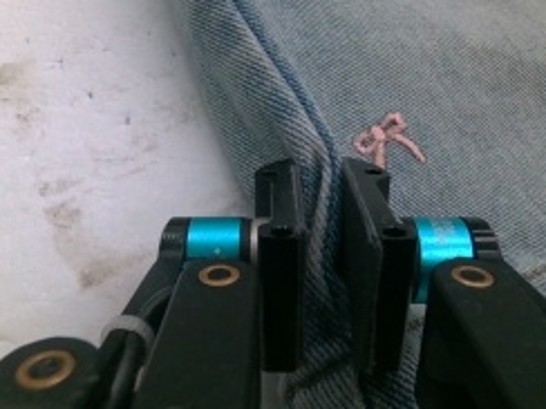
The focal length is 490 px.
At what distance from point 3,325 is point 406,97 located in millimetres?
116

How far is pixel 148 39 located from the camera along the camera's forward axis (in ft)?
0.491

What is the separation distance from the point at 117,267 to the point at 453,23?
0.135 m

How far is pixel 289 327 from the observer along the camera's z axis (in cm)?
8.3

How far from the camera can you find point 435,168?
12.6cm

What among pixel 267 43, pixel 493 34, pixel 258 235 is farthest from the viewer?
pixel 493 34

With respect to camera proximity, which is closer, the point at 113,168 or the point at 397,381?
the point at 397,381

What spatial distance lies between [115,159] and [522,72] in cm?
13.3

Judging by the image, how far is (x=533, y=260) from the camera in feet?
0.365

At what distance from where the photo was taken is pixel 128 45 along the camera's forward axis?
0.484ft

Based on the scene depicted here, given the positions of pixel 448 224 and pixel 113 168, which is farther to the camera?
pixel 113 168

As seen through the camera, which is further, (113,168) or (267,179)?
(113,168)

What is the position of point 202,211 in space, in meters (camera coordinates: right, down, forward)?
(-0.017, 0.002, 0.121)

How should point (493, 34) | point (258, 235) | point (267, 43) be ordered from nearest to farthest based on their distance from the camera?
point (258, 235) < point (267, 43) < point (493, 34)

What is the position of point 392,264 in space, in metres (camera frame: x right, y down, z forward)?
(0.019, 0.010, 0.078)

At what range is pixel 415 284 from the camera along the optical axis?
82 millimetres

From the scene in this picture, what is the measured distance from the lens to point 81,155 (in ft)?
0.414

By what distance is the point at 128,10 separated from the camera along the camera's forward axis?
0.155 metres

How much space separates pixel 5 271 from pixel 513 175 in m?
0.129

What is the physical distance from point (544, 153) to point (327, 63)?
0.068 meters

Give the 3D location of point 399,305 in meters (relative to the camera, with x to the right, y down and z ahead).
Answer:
(0.021, 0.017, 0.081)

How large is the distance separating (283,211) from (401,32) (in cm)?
10.0

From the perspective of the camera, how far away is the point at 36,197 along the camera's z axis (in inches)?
4.68
